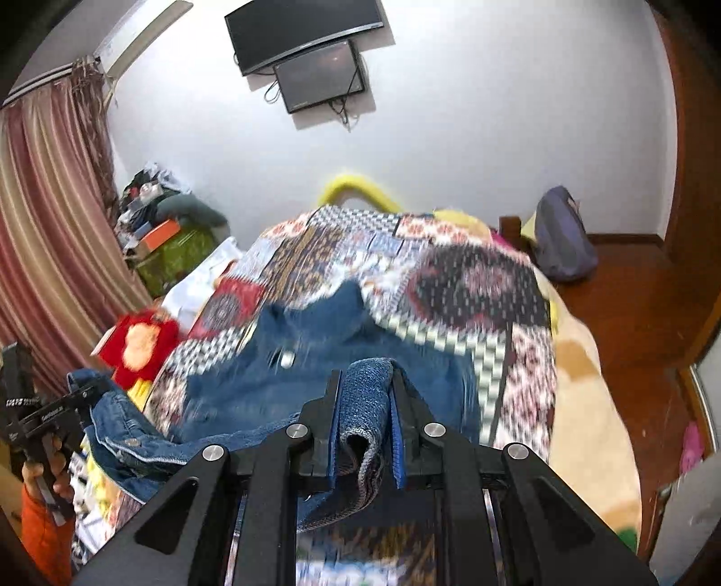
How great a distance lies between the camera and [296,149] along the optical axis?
1.28 meters

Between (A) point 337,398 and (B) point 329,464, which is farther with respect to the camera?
(A) point 337,398

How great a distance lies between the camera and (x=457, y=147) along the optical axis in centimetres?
115.2

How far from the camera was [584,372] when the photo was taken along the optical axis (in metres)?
0.26

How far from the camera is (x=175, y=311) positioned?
2.430 ft

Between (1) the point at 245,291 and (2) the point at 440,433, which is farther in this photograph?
(1) the point at 245,291

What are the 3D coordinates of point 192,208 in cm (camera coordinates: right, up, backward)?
(-104.1, 58.0, -138.2)

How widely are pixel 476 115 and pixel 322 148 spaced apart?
31.54 inches

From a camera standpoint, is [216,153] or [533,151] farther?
[216,153]

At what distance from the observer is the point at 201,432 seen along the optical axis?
0.35 metres

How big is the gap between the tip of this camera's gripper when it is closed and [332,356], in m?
0.23

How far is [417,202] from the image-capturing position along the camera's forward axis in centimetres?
139.8

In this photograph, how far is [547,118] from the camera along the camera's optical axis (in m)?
0.91

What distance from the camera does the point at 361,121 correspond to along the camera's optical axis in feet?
3.77

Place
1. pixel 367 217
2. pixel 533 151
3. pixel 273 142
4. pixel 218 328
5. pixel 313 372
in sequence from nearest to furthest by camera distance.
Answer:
pixel 313 372 → pixel 218 328 → pixel 367 217 → pixel 533 151 → pixel 273 142

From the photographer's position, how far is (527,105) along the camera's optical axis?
904 millimetres

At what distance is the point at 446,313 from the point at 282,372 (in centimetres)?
25.8

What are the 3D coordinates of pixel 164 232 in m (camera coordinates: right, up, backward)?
(-1.160, 0.413, -1.267)

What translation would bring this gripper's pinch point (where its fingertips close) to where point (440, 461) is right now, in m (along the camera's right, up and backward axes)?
(0.021, -0.009, 0.062)

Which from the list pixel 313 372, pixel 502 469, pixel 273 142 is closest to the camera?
pixel 502 469

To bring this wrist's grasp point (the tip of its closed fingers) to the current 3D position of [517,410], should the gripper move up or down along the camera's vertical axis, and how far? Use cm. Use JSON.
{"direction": "down", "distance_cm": 8.6}

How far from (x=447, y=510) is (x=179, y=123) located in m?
2.01

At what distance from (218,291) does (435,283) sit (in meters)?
0.55

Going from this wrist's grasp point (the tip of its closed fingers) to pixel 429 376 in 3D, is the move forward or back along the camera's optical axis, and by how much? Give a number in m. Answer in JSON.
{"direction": "forward", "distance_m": 0.191}

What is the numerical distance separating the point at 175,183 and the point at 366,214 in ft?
5.14

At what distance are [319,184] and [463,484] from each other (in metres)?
1.55

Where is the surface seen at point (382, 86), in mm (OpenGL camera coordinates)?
(91, 1019, -1007)
